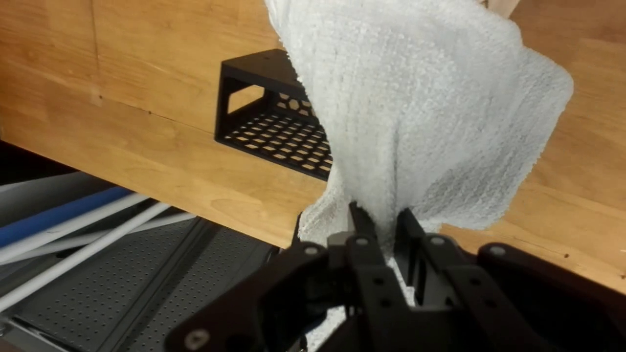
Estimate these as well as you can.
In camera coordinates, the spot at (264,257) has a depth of 54.3 inches.
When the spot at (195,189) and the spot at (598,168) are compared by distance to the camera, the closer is the spot at (598,168).
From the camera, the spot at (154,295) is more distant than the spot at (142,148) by 18.1 inches.
